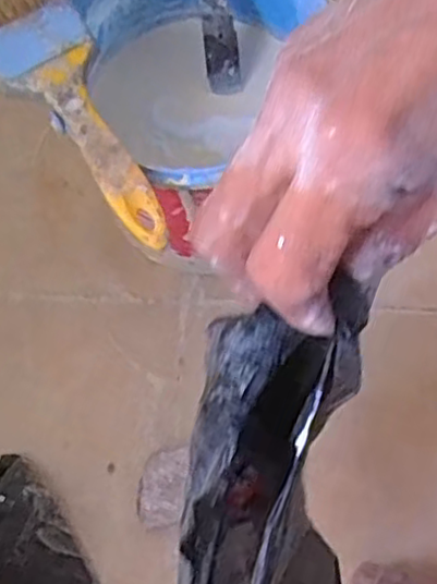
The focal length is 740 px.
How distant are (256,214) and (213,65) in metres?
0.35

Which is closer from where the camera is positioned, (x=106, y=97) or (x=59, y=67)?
(x=59, y=67)

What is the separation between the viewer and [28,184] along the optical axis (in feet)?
2.07

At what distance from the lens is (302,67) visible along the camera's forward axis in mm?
190

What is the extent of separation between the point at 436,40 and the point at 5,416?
47.4 cm

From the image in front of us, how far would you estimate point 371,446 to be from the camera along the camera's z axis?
1.859ft

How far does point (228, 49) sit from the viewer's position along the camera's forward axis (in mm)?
522

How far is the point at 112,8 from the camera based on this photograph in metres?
0.51

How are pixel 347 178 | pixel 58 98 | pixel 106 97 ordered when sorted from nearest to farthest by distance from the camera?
1. pixel 347 178
2. pixel 58 98
3. pixel 106 97

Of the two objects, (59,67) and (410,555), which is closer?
(59,67)

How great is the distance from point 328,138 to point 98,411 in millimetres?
425

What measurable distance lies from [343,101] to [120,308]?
43.4 cm

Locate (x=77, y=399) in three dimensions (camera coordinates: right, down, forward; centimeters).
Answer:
(-10.8, 8.2, 56.9)

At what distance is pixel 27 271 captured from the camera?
60.8cm

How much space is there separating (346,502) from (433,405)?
100 mm

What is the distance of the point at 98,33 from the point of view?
51.5 cm

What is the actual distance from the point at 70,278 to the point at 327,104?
0.45 m

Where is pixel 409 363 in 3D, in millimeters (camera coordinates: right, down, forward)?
(148, 55, 569)

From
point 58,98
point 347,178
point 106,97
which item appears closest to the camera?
point 347,178

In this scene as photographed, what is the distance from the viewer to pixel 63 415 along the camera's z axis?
1.853 ft

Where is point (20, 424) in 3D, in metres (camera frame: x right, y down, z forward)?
(-0.151, 0.101, 0.566)

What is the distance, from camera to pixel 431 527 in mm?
551

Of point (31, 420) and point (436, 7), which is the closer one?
point (436, 7)
